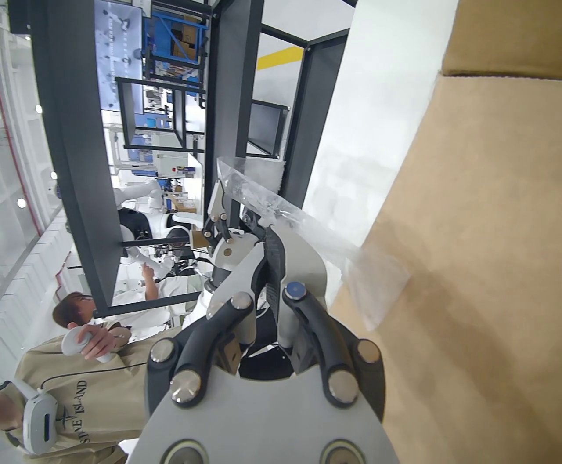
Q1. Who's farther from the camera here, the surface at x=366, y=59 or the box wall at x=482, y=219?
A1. I think the surface at x=366, y=59.

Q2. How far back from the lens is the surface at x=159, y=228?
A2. Depth: 1381 millimeters.

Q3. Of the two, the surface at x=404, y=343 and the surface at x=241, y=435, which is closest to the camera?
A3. Going with the surface at x=241, y=435.

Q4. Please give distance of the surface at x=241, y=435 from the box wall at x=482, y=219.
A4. I'd say 104 millimeters.

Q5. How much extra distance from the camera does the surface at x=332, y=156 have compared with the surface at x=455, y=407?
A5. It's 292 millimeters deeper.

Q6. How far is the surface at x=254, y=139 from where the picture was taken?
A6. The depth is 1703 millimeters.

